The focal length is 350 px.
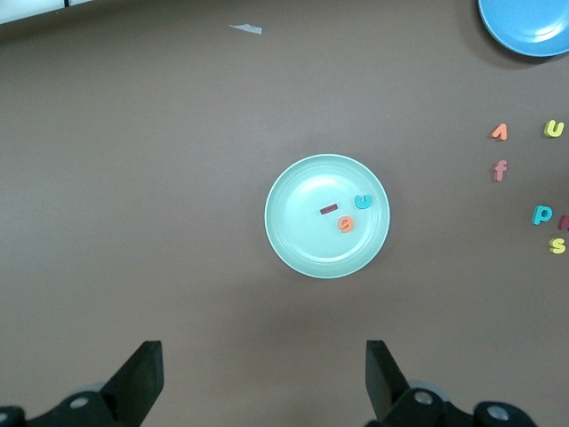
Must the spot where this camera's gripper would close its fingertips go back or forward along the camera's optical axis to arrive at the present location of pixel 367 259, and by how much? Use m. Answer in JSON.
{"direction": "forward", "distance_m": 0.387}

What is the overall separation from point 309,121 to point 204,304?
0.35 meters

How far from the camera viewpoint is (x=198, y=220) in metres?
0.57

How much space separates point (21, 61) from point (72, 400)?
2.203 ft

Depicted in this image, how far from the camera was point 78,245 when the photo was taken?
58.6cm

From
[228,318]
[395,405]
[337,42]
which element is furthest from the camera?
[228,318]

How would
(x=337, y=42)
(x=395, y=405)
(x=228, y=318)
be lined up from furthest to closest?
(x=228, y=318) > (x=337, y=42) > (x=395, y=405)

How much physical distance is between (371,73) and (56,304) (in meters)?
0.66

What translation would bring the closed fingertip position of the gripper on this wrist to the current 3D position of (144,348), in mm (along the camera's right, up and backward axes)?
(-48, 9, 25)

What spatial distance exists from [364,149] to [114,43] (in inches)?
17.42

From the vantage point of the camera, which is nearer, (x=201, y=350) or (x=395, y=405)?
(x=395, y=405)

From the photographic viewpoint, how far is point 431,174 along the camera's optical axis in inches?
21.94

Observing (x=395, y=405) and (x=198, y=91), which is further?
(x=198, y=91)

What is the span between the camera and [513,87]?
542mm

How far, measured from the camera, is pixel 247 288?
58.2 cm

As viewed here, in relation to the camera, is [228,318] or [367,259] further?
[228,318]

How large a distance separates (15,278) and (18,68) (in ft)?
1.16

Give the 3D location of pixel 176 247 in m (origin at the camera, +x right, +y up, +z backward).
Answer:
(-0.187, -0.051, -0.580)

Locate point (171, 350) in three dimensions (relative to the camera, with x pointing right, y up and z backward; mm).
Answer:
(-202, -230, -595)

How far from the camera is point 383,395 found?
12.2cm

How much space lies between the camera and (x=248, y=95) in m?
0.56

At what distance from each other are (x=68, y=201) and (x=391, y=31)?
60.2 centimetres

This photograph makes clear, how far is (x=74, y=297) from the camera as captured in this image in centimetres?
59.4

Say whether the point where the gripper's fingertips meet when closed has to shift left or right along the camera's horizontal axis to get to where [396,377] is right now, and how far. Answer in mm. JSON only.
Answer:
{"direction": "right", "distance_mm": 48}

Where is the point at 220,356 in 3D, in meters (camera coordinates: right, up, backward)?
(-0.116, -0.240, -0.593)

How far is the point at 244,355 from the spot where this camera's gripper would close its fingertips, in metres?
0.47

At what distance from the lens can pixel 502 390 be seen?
58.1cm
